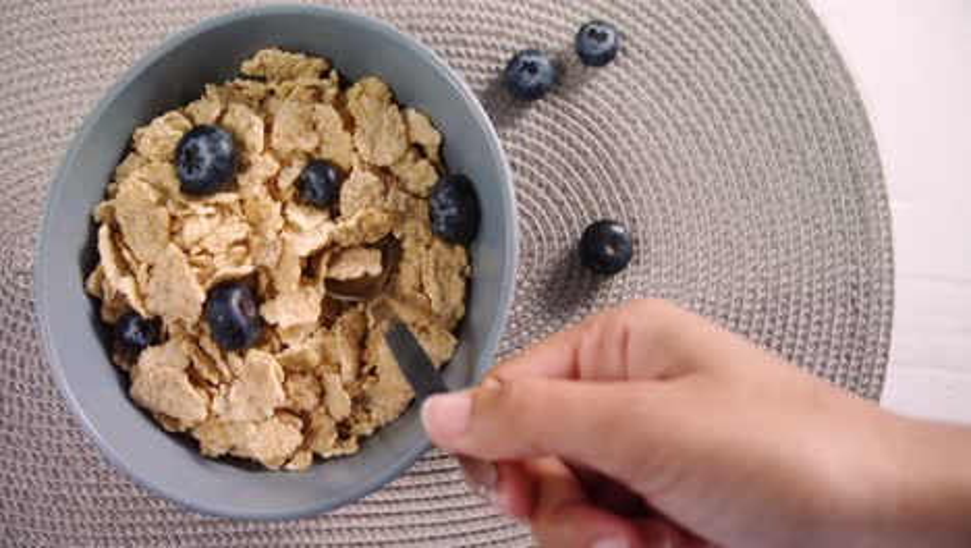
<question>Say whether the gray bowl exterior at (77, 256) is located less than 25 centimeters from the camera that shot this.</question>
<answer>No.</answer>
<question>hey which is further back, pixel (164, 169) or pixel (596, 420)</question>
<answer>Pixel (164, 169).</answer>
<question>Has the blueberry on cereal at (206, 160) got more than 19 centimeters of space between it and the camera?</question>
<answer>Yes.</answer>
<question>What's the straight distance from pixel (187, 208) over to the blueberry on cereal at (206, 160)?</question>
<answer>1.8 centimeters.</answer>
